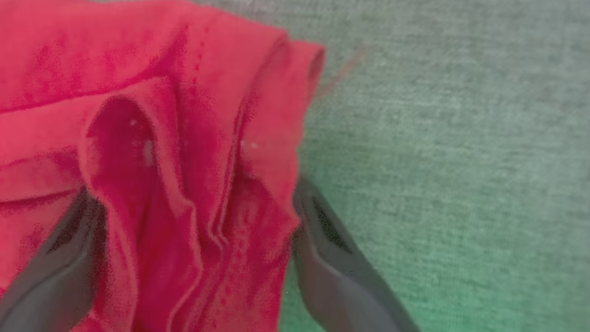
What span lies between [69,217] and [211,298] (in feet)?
0.110

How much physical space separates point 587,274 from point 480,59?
45mm

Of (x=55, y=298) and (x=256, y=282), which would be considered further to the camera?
(x=256, y=282)

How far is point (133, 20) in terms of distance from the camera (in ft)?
0.274

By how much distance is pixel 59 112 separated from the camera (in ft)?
0.274

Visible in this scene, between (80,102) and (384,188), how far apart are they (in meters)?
0.065

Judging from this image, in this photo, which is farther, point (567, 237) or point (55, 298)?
point (567, 237)

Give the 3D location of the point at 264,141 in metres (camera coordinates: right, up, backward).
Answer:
(-0.006, 0.005, -0.088)

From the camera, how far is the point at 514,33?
3.76 inches

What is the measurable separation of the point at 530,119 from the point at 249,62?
5.5cm

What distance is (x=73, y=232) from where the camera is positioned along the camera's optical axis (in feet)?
0.264

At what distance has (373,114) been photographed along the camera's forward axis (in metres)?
0.094

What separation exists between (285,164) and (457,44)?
0.042m

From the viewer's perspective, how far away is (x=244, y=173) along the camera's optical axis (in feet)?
0.294

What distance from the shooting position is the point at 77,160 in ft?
0.279

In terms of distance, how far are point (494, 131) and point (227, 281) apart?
0.061 m

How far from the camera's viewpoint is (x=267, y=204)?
9.1 centimetres

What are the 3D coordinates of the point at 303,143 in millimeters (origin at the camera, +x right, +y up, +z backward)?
(2, 5, -94)

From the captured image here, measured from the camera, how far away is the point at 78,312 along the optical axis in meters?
0.077

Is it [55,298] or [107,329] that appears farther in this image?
[107,329]

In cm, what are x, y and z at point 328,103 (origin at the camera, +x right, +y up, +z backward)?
(0.7, 1.3, -9.3)
